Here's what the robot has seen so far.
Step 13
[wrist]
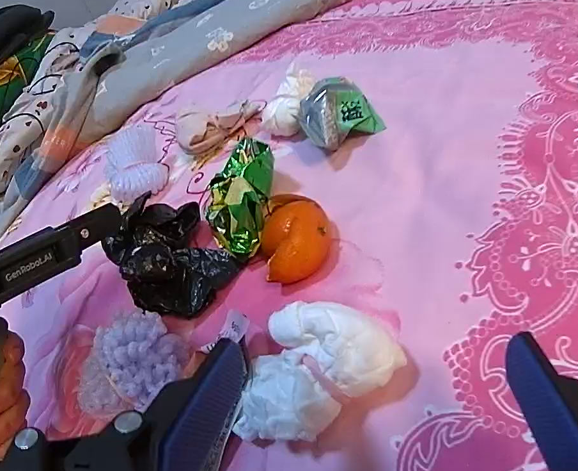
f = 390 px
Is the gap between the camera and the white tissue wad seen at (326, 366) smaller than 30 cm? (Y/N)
Y
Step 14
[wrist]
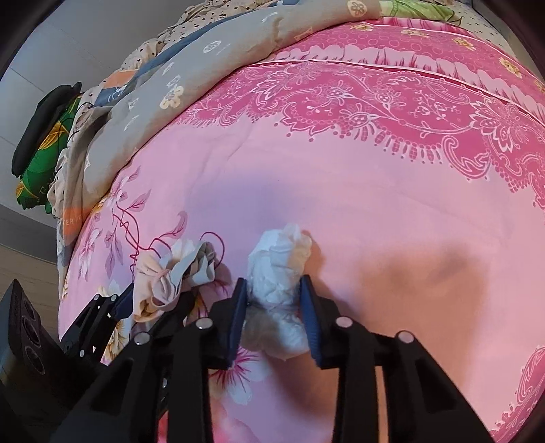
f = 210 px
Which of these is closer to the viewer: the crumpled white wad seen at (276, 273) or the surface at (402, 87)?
The crumpled white wad seen at (276, 273)
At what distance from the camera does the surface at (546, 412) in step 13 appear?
About 7.3 cm
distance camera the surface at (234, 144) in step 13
About 38.3 cm
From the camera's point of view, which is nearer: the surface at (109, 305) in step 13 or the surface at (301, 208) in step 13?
The surface at (301, 208) in step 13
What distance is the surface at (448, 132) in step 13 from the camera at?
About 26.6 cm
